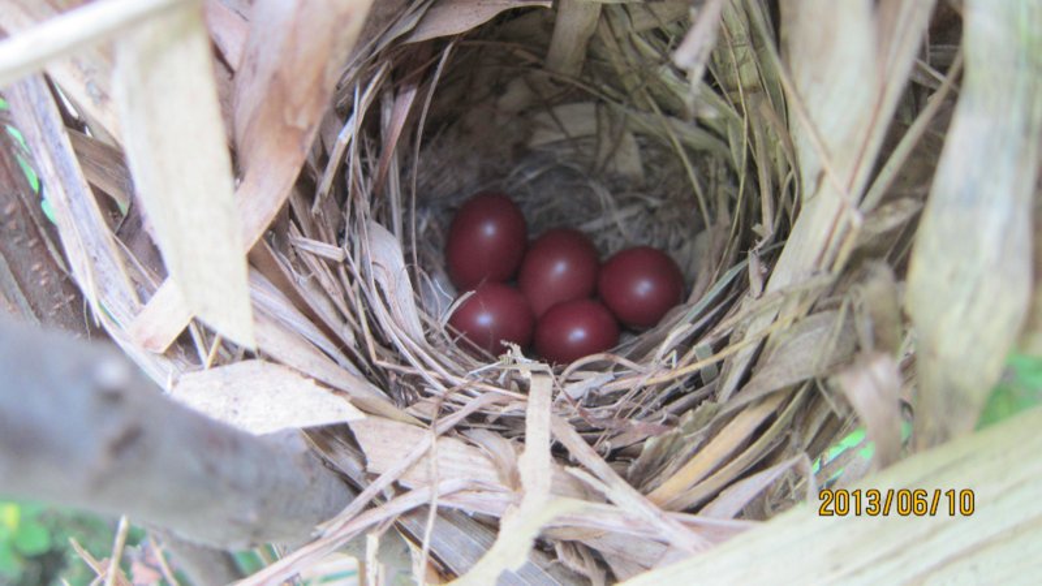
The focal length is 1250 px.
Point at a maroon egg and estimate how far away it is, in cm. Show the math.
Location: (485, 241)
Opposite edges: (463, 289), (506, 195)
Span in the image = sqrt((506 - 463)^2 + (289 - 195)^2) = 103 px
Actual span ≈ 1.7 cm
Distance from the camera = focal length * actual span / span in the image = 1250 * 1.7 / 103 = 20.6 cm
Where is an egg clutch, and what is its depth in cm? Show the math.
Location: (550, 285)
Opposite edges: (446, 262), (670, 309)
Span in the image = sqrt((670 - 446)^2 + (309 - 262)^2) = 229 px
Actual span ≈ 3.8 cm
Distance from the camera = focal length * actual span / span in the image = 1250 * 3.8 / 229 = 20.7 cm
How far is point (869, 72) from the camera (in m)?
0.11
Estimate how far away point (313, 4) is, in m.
0.12
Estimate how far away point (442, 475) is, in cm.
13.8
